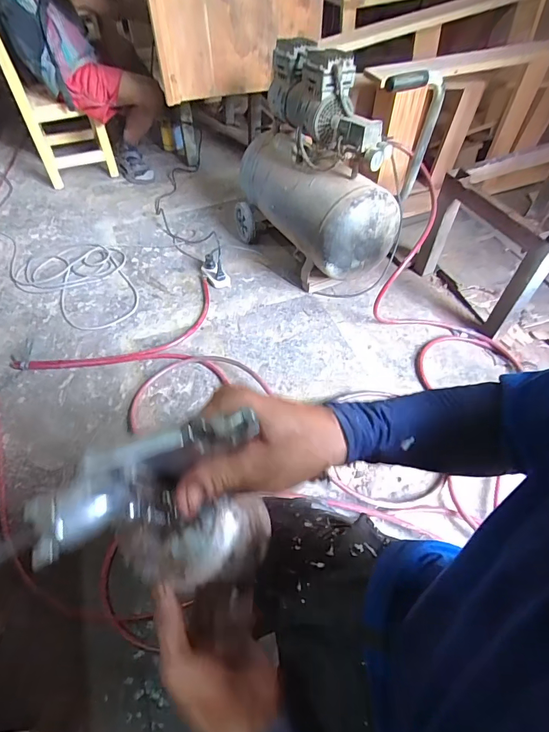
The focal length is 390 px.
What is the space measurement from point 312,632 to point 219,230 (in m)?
1.394

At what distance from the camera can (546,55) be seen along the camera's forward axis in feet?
4.522

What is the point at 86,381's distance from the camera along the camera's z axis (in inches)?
42.22

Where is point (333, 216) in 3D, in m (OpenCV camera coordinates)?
(0.161, -0.407, 1.062)

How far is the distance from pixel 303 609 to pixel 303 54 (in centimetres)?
134.9

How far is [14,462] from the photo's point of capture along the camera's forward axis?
92.1cm

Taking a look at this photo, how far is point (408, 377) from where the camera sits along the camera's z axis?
1.087 metres

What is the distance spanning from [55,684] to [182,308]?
942mm

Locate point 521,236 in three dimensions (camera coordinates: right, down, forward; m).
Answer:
(0.634, -0.333, 1.002)

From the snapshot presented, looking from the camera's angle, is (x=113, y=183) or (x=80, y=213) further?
(x=113, y=183)

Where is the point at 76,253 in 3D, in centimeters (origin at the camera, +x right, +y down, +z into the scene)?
(-75.0, -42.5, 147.8)

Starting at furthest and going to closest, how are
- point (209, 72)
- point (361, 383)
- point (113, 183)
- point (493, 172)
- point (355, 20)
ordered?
point (113, 183) > point (355, 20) > point (209, 72) > point (493, 172) > point (361, 383)

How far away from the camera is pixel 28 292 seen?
133.3 cm

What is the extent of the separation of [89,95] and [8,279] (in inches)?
30.88

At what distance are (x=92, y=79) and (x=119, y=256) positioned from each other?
2.247 ft

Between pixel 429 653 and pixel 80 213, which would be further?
pixel 80 213

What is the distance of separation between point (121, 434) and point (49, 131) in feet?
4.996

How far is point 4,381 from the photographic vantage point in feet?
3.538

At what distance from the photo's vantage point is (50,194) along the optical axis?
1.768 meters

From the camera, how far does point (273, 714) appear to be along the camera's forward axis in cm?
29.8

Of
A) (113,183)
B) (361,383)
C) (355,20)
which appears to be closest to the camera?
(361,383)

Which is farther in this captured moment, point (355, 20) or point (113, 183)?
point (113, 183)

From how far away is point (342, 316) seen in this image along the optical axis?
48.81 inches
